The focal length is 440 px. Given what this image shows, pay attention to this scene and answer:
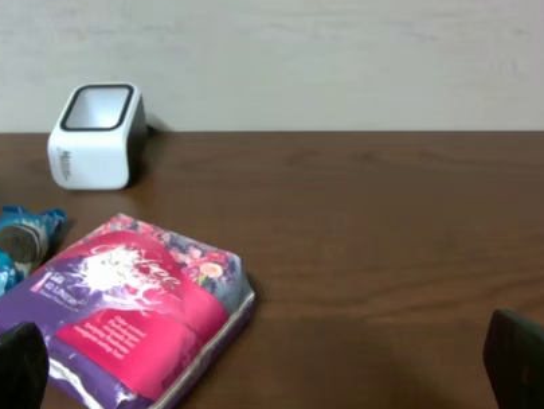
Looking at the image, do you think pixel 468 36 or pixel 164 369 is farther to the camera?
pixel 468 36

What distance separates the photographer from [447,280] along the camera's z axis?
351 millimetres

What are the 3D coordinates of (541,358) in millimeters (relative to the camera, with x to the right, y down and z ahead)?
(48, 28, 80)

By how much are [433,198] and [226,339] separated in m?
0.276

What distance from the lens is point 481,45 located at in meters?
0.539

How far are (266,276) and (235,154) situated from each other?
0.757 ft

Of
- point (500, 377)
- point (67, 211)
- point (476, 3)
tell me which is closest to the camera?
point (500, 377)

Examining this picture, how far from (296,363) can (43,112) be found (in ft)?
1.708

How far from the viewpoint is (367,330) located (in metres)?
0.309

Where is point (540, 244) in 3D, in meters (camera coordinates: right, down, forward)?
(0.235, 0.035, 0.388)

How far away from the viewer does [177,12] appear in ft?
1.730

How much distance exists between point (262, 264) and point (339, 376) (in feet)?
0.393

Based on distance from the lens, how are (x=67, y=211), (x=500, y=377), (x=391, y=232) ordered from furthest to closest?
(x=67, y=211) > (x=391, y=232) > (x=500, y=377)

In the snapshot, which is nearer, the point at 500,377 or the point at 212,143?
the point at 500,377

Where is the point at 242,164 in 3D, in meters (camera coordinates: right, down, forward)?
(-0.036, -0.048, 0.523)

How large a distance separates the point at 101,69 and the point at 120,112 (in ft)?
0.431

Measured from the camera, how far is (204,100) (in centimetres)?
58.6

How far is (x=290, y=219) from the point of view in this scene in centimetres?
42.4

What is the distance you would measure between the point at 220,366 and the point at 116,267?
0.307 feet

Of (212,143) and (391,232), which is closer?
(391,232)

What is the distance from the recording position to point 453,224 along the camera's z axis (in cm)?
41.5

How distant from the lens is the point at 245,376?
278 millimetres

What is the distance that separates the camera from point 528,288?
1.124 ft
